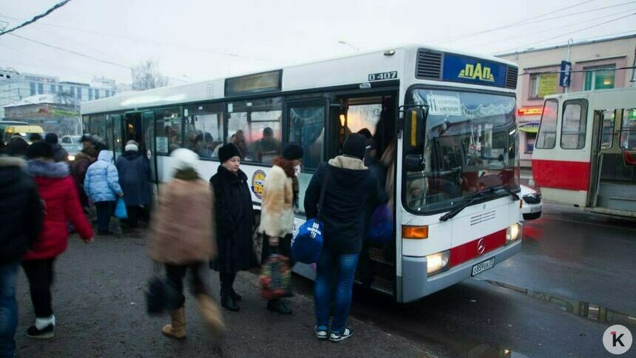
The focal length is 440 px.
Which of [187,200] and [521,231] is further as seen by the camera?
[521,231]

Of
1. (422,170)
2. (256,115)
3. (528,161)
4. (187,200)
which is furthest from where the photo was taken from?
(528,161)

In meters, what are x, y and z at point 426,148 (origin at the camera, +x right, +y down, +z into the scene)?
(1.13, -0.32, 4.54)

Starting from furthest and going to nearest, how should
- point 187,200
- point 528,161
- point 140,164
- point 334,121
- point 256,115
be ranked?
point 528,161
point 140,164
point 256,115
point 334,121
point 187,200

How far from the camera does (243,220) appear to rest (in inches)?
187

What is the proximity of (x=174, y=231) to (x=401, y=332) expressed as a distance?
265cm

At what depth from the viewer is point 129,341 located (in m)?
4.14

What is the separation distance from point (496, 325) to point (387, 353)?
1.64 meters

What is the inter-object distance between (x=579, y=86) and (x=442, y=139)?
2804 centimetres

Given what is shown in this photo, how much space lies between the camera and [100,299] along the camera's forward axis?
203 inches

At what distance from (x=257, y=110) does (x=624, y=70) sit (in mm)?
26885

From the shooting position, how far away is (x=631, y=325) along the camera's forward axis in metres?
4.99

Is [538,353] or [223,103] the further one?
[223,103]

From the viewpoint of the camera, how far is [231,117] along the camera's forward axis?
726 cm

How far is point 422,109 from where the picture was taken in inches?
167

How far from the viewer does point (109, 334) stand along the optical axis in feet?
14.0

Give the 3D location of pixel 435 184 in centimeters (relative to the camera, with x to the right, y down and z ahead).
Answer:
(126, 6, 468)

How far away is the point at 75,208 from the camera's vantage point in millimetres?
4227

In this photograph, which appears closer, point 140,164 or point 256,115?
point 256,115

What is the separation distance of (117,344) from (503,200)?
15.1 ft

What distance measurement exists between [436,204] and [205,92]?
4.94 meters

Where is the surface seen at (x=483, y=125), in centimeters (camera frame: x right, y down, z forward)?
(197, -64, 520)

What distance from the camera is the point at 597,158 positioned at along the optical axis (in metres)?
11.1
